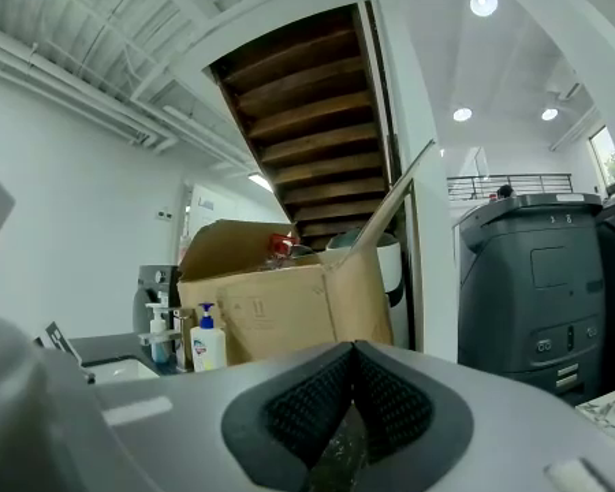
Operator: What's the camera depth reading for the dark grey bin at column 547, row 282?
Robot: 36.2 cm.
